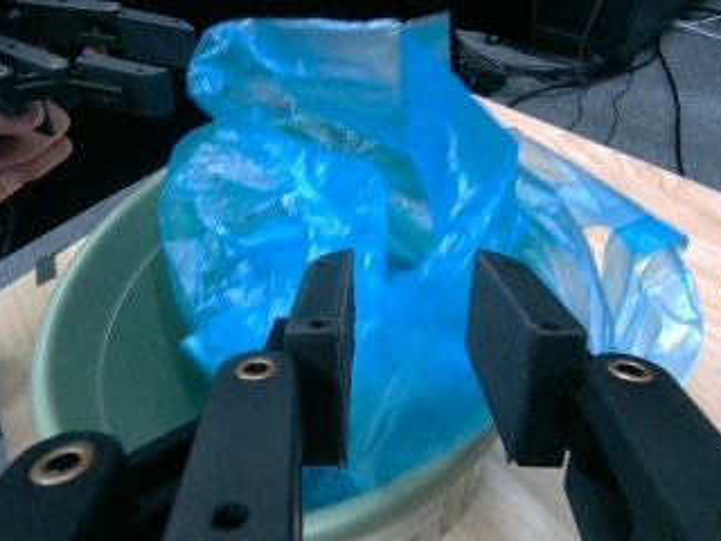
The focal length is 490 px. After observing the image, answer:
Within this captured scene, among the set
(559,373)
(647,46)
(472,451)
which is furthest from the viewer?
(647,46)

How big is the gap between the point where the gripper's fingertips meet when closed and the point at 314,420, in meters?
0.04

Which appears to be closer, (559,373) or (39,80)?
(559,373)

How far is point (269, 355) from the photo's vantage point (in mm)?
72

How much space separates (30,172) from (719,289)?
1.591ft

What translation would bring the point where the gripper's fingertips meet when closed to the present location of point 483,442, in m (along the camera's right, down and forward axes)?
(0.029, 0.048, 0.042)

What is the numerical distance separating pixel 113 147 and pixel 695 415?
1.46m

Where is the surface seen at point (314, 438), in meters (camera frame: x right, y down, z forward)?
(-0.007, 0.026, 0.077)

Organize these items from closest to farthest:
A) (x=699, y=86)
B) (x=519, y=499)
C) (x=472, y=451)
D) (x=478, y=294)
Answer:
(x=478, y=294)
(x=472, y=451)
(x=519, y=499)
(x=699, y=86)

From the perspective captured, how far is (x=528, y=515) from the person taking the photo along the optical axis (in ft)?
0.99

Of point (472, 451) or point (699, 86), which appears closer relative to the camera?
point (472, 451)

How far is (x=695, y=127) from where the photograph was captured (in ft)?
4.38

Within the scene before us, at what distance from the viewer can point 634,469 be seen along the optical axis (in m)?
0.06

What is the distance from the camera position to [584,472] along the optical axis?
0.07 metres

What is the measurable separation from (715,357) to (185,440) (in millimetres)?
385

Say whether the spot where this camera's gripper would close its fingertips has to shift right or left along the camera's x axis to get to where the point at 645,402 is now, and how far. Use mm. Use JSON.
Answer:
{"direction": "right", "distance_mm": 27}

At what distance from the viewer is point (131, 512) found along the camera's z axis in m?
0.06

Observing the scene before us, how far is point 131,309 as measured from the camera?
253mm

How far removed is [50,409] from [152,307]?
0.09 metres

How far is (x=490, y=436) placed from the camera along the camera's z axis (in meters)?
0.16

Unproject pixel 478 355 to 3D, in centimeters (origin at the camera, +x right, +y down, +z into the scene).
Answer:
(2.5, 1.8, 10.1)

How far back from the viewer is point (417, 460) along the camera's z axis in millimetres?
151

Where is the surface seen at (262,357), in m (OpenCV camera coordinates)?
(-0.014, 0.013, 0.071)

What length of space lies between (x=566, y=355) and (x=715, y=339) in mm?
353

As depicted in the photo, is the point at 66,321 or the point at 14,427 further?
the point at 14,427

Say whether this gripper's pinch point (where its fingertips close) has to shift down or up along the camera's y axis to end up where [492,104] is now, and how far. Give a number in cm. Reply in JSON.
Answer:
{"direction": "up", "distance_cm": 20.2}

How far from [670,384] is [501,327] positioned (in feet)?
0.09
